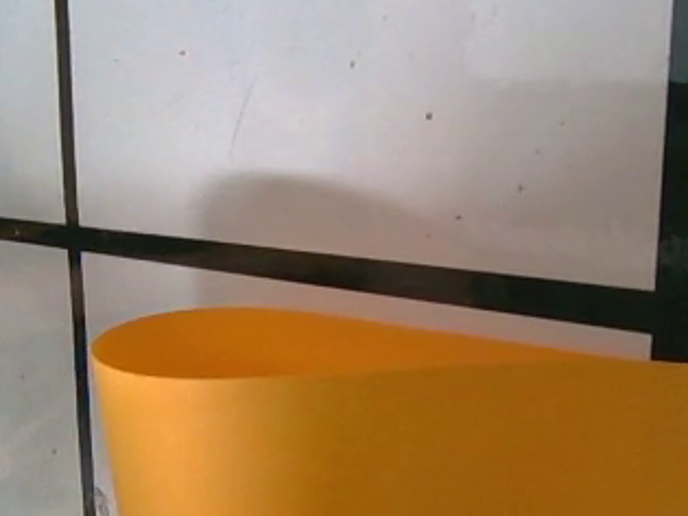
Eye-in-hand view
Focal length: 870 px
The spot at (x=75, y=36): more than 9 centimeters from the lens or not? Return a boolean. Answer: True
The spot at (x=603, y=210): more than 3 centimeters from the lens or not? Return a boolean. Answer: True
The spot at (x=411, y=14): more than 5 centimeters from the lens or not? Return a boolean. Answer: True
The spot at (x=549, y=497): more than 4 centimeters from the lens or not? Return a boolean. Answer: True
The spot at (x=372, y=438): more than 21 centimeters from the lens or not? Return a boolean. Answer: False
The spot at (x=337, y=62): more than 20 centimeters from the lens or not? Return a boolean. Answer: False
